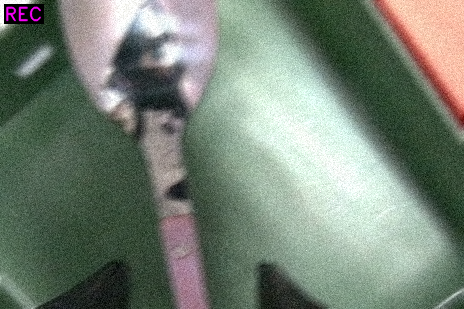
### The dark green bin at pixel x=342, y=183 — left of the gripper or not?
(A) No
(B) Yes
(A) No

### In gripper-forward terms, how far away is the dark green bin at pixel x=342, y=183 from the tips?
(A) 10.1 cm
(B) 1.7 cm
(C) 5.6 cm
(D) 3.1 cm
(C) 5.6 cm

